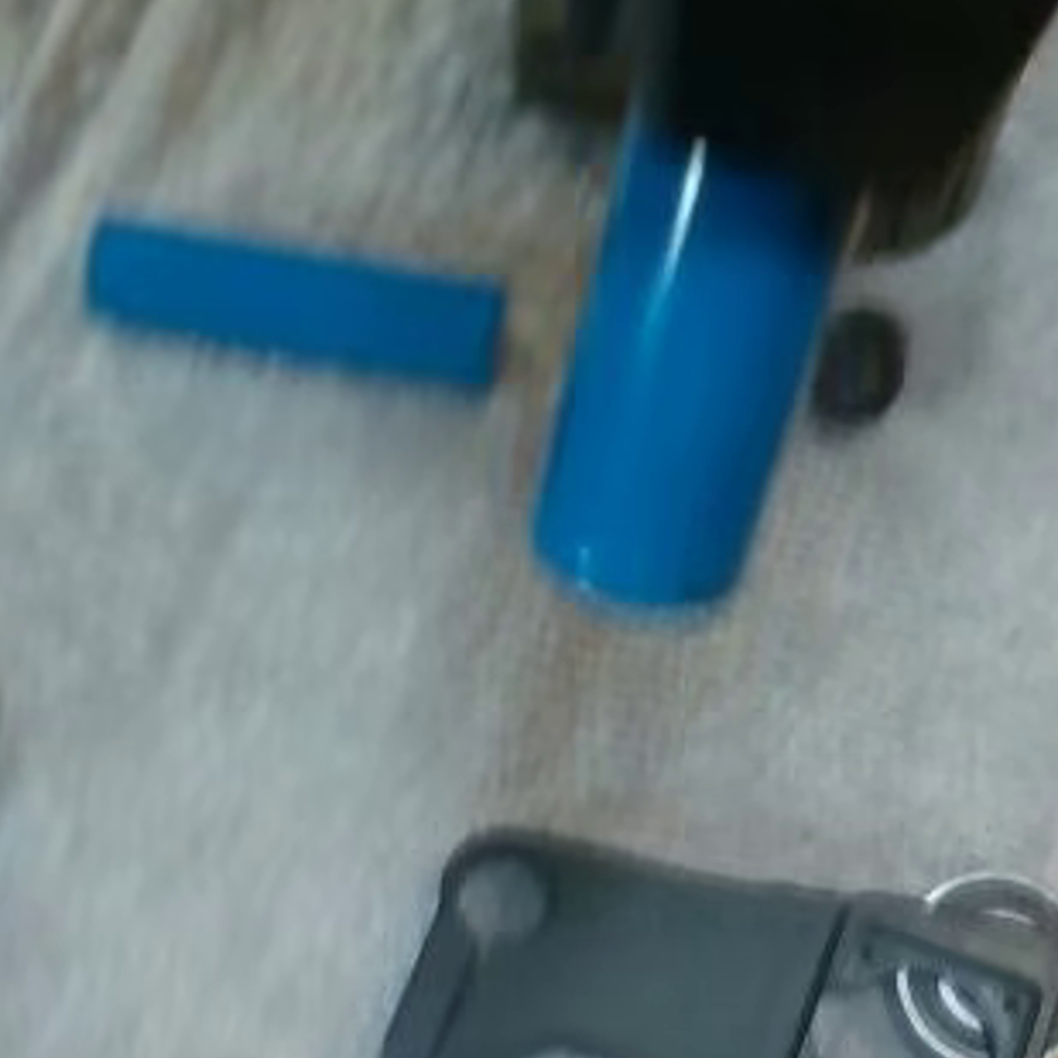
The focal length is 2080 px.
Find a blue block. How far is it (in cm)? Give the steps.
Location: (155, 279)
Edges: (86, 268), (501, 340)
Size in the image = sqrt((501 - 86)^2 + (340 - 268)^2) = 421 px
Physical size: about 6.5 cm
Distance = focal length * physical size / size in the image = 2080 * 6.5 / 421 = 32.1 cm
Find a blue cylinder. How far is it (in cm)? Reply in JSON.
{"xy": [720, 248], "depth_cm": 14.0}
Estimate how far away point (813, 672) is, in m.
0.333
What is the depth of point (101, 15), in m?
0.357
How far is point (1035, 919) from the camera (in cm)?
32.0
